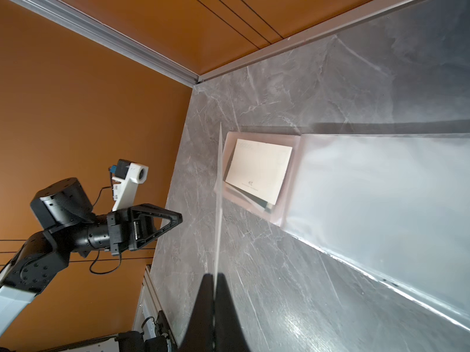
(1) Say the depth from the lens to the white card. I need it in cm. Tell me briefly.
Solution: Maybe 37.3 centimeters.
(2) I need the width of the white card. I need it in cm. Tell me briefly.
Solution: Best guess: 9.3 centimeters.
